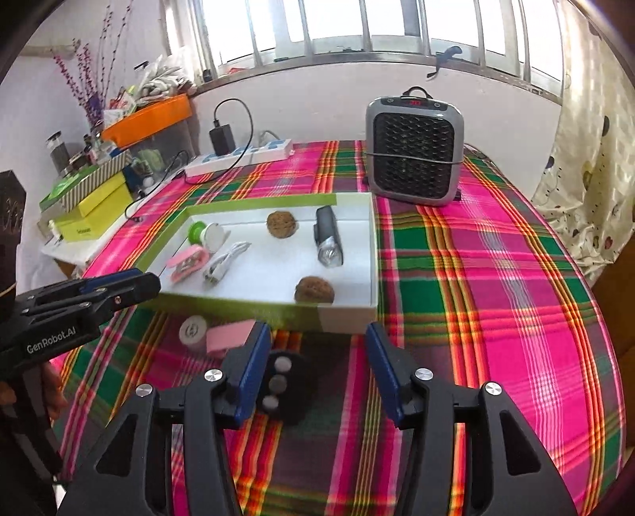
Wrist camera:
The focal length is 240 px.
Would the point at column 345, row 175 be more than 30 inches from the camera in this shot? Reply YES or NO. NO.
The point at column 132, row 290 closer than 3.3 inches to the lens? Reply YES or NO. NO.
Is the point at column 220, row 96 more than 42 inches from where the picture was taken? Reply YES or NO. NO.
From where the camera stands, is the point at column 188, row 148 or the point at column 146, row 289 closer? The point at column 146, row 289.
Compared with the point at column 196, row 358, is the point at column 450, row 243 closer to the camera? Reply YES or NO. NO.
